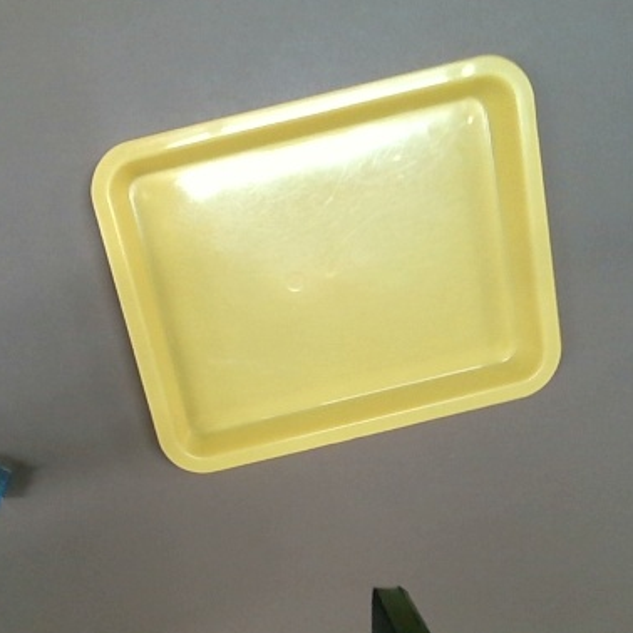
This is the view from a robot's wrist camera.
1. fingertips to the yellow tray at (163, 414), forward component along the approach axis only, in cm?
35.6 cm.
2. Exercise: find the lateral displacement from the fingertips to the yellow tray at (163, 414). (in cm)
3.5 cm to the left.
